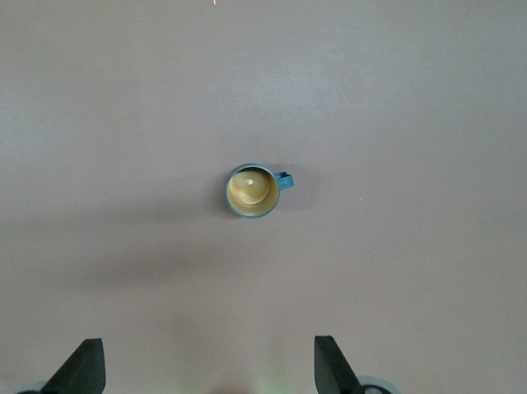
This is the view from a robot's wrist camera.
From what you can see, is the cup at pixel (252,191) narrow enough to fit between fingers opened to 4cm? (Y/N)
N

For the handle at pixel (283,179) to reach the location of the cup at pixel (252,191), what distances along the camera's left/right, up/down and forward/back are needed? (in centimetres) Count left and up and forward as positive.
(4.8, -1.7, 3.9)

